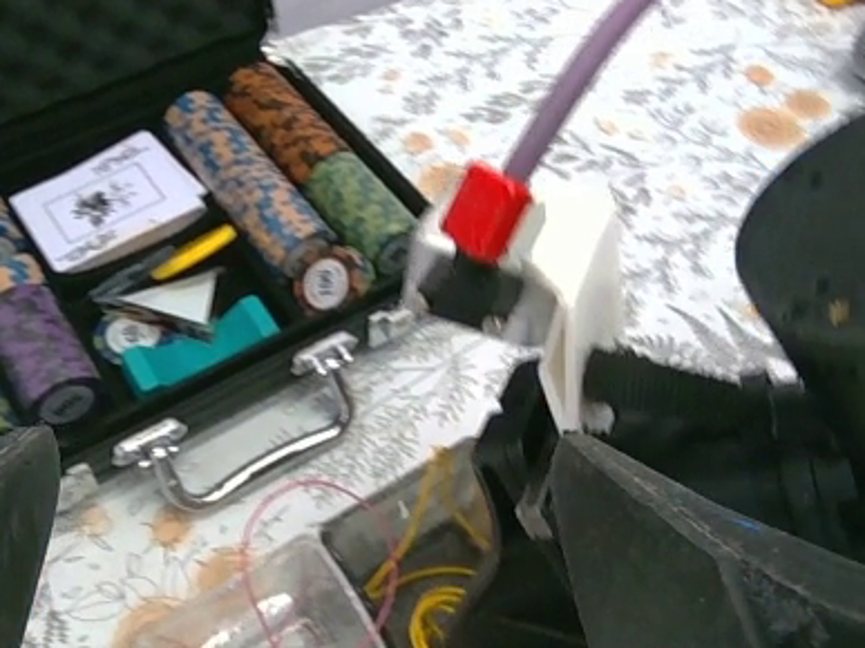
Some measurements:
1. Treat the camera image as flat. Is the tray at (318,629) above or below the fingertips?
Below.
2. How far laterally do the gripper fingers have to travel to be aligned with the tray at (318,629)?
3 millimetres to the right.
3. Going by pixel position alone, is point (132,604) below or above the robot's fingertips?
Below.
